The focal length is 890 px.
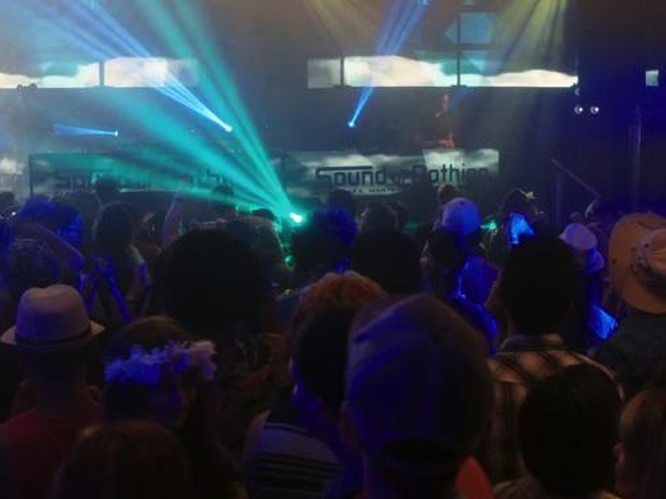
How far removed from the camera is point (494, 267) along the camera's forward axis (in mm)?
4633

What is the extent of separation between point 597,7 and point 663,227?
1079 centimetres

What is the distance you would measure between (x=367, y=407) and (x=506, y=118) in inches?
558

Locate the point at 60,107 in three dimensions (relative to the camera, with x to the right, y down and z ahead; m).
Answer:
(-4.56, -2.39, 15.41)

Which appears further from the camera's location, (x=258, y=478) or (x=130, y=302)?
(x=130, y=302)

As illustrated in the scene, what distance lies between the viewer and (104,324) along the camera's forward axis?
361 centimetres

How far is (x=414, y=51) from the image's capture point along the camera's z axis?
15294 mm

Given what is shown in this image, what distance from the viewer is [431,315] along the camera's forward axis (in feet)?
3.65

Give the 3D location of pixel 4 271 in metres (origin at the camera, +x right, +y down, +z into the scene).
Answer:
(-1.22, 0.08, 3.41)

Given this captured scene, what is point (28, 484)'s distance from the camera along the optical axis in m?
1.97

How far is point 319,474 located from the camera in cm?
192

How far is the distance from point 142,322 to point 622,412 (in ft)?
3.60

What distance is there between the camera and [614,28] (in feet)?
45.0

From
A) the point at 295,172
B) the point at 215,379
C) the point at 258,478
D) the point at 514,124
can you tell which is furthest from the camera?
the point at 514,124

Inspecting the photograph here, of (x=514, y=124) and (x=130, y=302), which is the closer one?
(x=130, y=302)

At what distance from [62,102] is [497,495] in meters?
14.7

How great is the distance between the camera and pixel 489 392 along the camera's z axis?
1117 millimetres

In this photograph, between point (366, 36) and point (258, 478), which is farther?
point (366, 36)

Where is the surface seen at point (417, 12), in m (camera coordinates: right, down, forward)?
(1.48, -4.14, 15.58)

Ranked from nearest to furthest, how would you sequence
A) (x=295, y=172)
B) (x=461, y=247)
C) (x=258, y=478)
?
(x=258, y=478), (x=461, y=247), (x=295, y=172)

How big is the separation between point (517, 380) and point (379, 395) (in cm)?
139

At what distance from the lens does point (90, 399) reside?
229cm

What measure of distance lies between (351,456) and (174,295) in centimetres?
115
